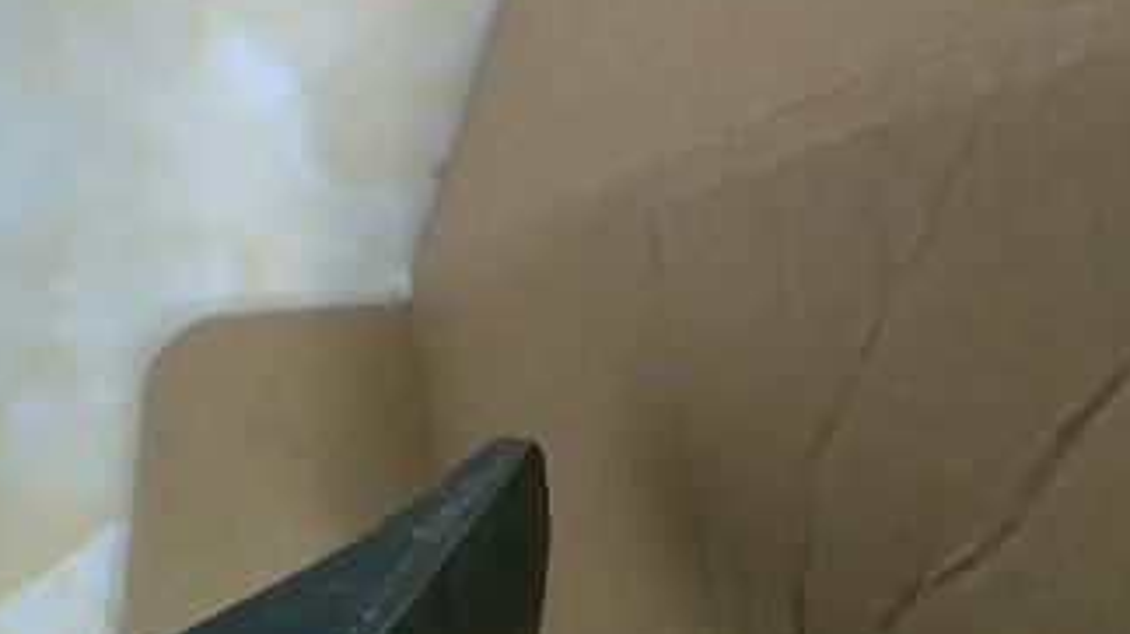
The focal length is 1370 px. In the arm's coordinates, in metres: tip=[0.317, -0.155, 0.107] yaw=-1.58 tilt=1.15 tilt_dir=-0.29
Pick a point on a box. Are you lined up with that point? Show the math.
Box: pixel (869, 222)
Spot straight below the gripper: (496, 502)
Gap right in the image: about -0.015 m, ignoring height (the point only appears right of the landing spot because of the viewpoint)
Gap up in the image: about 0.017 m
Image right, in the arm's axes = (cos(yaw), sin(yaw)) = (cos(-1.58), sin(-1.58)) = (-0.009, -1.000)
Image up, in the arm's axes = (-sin(yaw), cos(yaw)) = (1.000, -0.009)
Move = gap right * image right + gap up * image up = -0.015 * (-0.009, -1.000) + 0.017 * (1.000, -0.009) = (0.017, 0.015) m
Goal = tip + move = (0.317, -0.155) + (0.017, 0.015) = (0.334, -0.140) m
Length of the move = sqrt(0.017^2 + 0.015^2) = 0.023 m
Lined up (within 0.02 m)? 0.023 >= 0.02, so no
